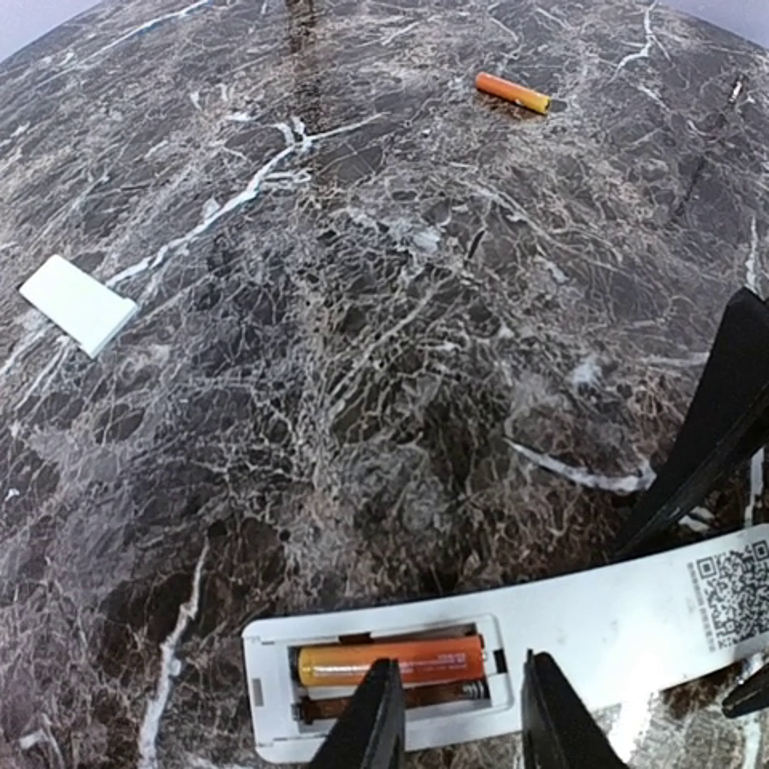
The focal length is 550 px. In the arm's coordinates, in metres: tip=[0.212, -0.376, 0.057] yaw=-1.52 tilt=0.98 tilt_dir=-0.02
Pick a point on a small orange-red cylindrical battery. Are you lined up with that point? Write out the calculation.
Small orange-red cylindrical battery: at (434, 660)
Spot straight below the gripper: (454, 681)
Offset right in the image ≈ -0.004 m
Offset up in the image ≈ 0.005 m
Image right, in the arm's axes = (cos(yaw), sin(yaw)) = (cos(-1.52), sin(-1.52)) = (0.051, -0.999)
Image up, in the arm's axes = (-sin(yaw), cos(yaw)) = (0.999, 0.051)
Move = offset right × image right + offset up × image up = -0.004 × (0.051, -0.999) + 0.005 × (0.999, 0.051) = (0.005, 0.004) m
Goal = tip + move = (0.212, -0.376) + (0.005, 0.004) = (0.217, -0.372) m
Distance to move = √(0.005² + 0.004²) = 0.006 m
Lined up (within 0.02 m)? 0.006 < 0.02, so yes
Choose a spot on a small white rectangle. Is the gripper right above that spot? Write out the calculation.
Small white rectangle: at (88, 311)
Spot straight below the gripper: (454, 681)
Offset right in the image ≈ -0.137 m
Offset up in the image ≈ 0.117 m
Image right, in the arm's axes = (cos(yaw), sin(yaw)) = (cos(-1.52), sin(-1.52)) = (0.051, -0.999)
Image up, in the arm's axes = (-sin(yaw), cos(yaw)) = (0.999, 0.051)
Move = offset right × image right + offset up × image up = -0.137 × (0.051, -0.999) + 0.117 × (0.999, 0.051) = (0.110, 0.143) m
Goal = tip + move = (0.212, -0.376) + (0.110, 0.143) = (0.322, -0.233) m
Distance to move = √(0.110² + 0.143²) = 0.180 m
Lined up (within 0.02 m)? 0.180 ≥ 0.02, so no
